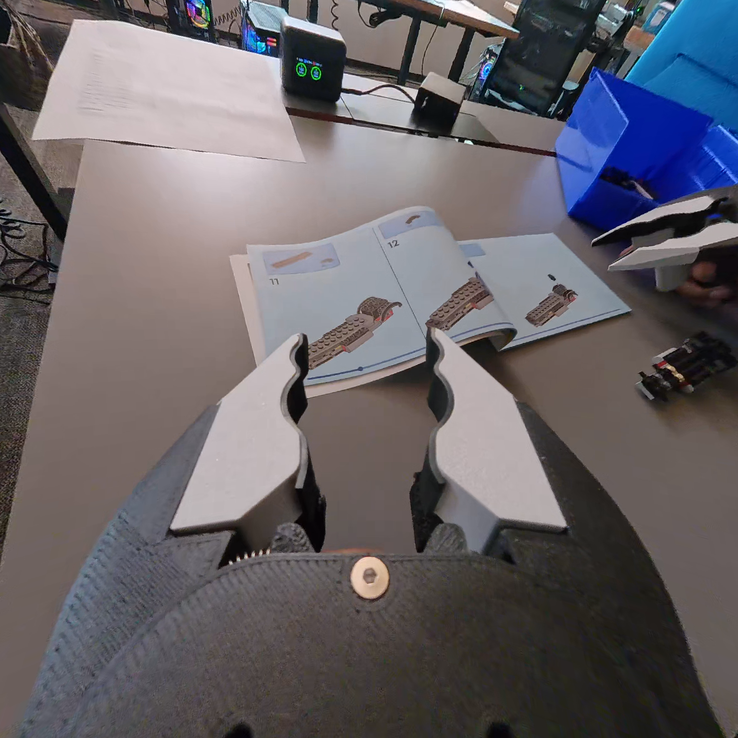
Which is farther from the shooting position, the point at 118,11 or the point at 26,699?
the point at 118,11

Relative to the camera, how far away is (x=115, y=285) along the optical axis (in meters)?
0.189

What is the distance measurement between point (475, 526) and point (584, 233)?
468 mm

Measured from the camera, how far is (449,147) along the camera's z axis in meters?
0.436

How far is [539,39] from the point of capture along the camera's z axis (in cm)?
190.7

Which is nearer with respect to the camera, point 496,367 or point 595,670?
point 595,670

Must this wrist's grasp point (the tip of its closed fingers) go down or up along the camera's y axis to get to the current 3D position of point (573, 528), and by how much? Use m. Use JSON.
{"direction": "down", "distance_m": 0.048}

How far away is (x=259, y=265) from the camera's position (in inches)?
8.95

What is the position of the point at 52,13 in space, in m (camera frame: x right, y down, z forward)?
(-2.173, -2.437, 2.123)

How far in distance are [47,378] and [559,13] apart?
2.910 metres

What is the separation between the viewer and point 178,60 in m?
0.370

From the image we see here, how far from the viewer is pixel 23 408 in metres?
0.842

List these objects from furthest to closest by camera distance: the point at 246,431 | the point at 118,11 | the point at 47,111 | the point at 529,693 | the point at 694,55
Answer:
the point at 118,11, the point at 694,55, the point at 47,111, the point at 246,431, the point at 529,693

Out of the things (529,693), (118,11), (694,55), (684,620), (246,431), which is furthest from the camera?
(118,11)

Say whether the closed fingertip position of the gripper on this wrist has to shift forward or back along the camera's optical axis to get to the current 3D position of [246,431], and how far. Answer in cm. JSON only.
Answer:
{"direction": "back", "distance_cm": 6.9}

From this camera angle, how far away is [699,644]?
0.163 meters

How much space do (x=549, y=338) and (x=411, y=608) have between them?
27.4cm

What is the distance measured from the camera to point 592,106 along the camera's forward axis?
1.460ft

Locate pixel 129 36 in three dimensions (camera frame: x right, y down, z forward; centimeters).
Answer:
(-28.8, -39.9, 37.2)

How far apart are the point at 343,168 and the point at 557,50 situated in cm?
262.6

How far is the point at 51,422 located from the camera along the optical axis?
14.3 centimetres

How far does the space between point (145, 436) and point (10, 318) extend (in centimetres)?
131.0

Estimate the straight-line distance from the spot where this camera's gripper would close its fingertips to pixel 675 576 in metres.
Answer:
0.225

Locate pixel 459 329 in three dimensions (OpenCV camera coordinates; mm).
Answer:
(60, -26, 204)

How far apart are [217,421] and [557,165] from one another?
655 mm

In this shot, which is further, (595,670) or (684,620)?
(684,620)

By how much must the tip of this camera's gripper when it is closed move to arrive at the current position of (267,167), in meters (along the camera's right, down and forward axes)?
(-0.098, -0.177, 0.144)
